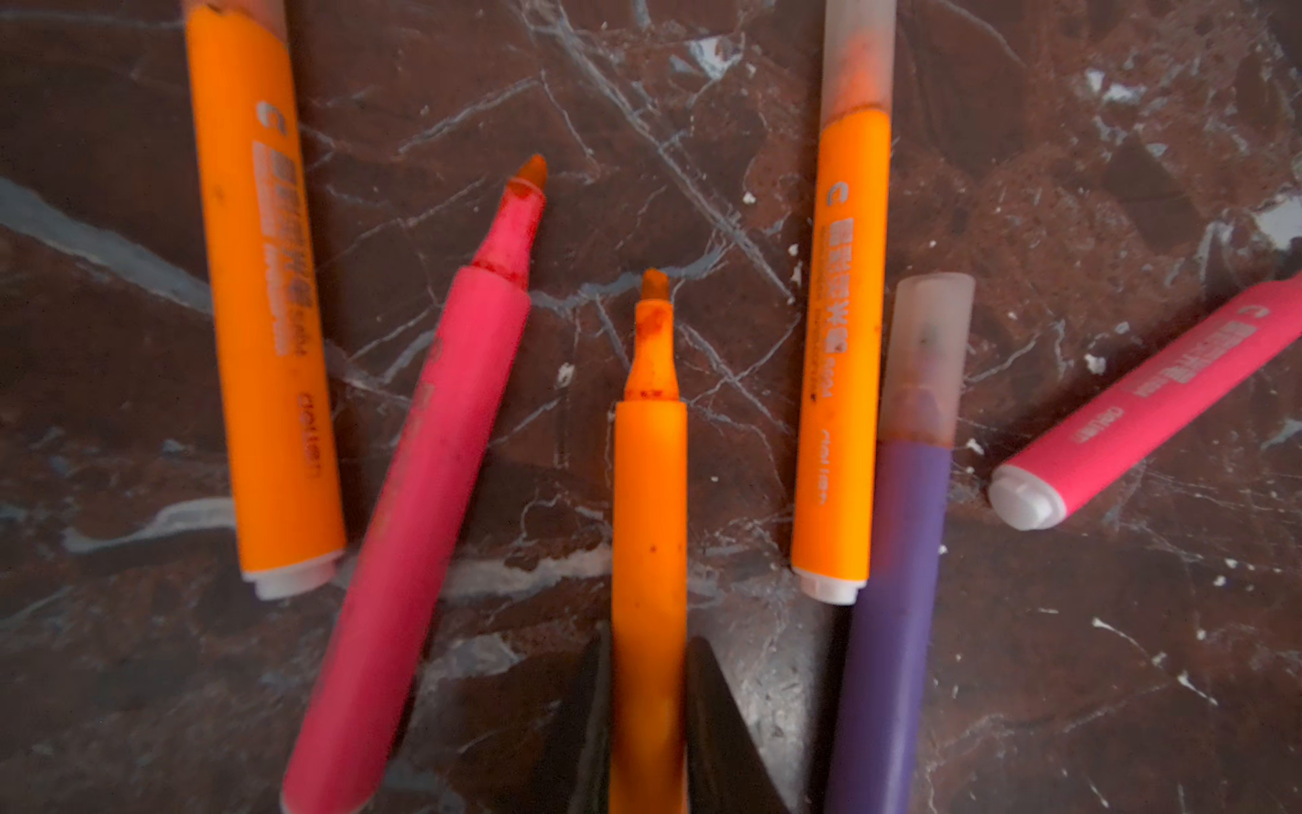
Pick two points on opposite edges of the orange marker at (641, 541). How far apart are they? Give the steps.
True span ≈ 1.4 cm
Edges: (613, 541), (686, 541)
Apparent span = 686 - 613 = 73 px
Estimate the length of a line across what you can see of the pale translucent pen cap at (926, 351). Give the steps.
True span ≈ 3.5 cm
Edges: (915, 441), (937, 273)
Apparent span = sqrt((937 - 915)^2 + (441 - 273)^2) = 169 px
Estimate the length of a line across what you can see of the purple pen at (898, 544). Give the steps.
True span ≈ 1.3 cm
Edges: (872, 540), (938, 550)
Apparent span = sqrt((938 - 872)^2 + (550 - 540)^2) = 67 px
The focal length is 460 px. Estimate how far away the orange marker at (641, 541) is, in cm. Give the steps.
Distance from the camera = focal length * true span / apparent span = 460 * 1.4 / 73 = 8.8 cm
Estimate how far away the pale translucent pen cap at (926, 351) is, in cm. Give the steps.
Distance from the camera = focal length * true span / apparent span = 460 * 3.5 / 169 = 9.5 cm
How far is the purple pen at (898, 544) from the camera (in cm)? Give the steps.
Distance from the camera = focal length * true span / apparent span = 460 * 1.3 / 67 = 8.9 cm
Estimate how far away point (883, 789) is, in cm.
9.2
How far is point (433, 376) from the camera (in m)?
0.084
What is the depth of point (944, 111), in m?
0.117
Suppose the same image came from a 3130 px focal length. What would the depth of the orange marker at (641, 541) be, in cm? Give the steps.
Distance from the camera = focal length * true span / apparent span = 3130 * 1.4 / 73 = 60.0 cm
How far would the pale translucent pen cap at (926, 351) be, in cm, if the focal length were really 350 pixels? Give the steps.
Distance from the camera = focal length * true span / apparent span = 350 * 3.5 / 169 = 7.2 cm
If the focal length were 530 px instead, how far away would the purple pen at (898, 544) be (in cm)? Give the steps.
Distance from the camera = focal length * true span / apparent span = 530 * 1.3 / 67 = 10.3 cm
